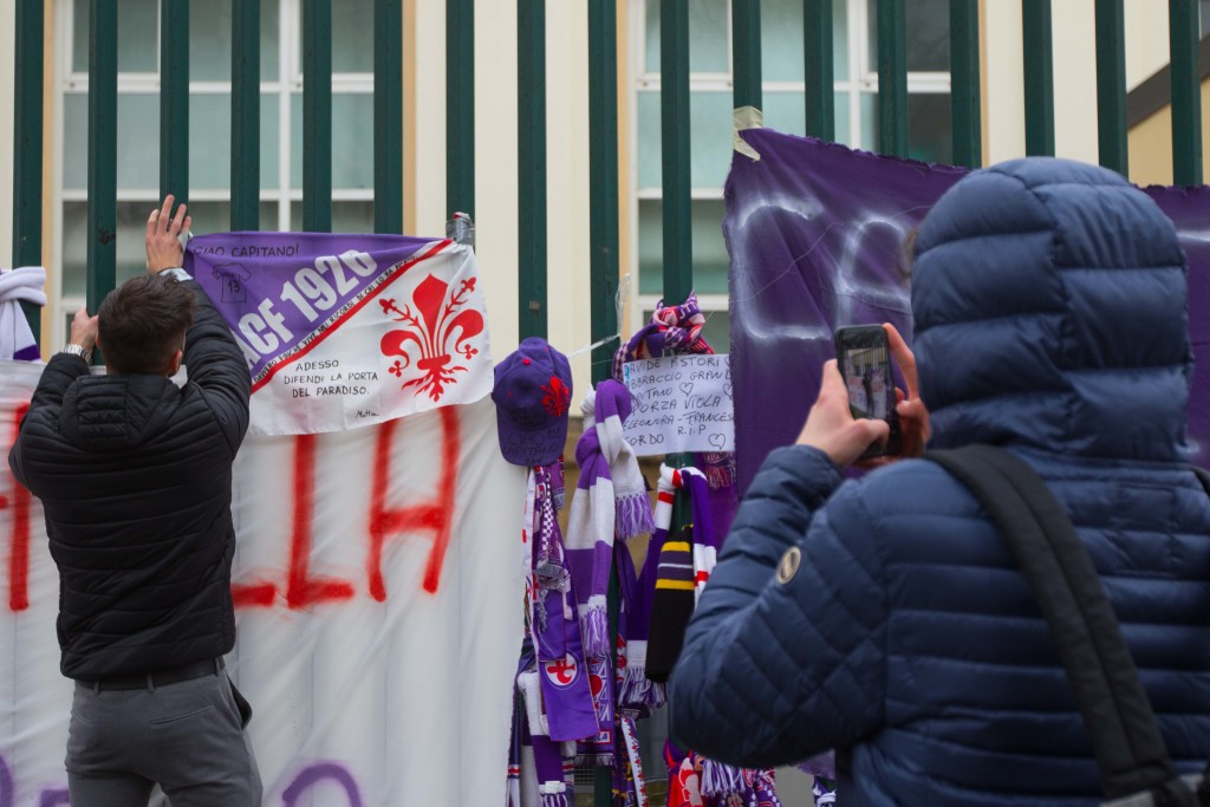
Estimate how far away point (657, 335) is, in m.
3.79
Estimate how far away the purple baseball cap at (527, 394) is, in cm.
378.9
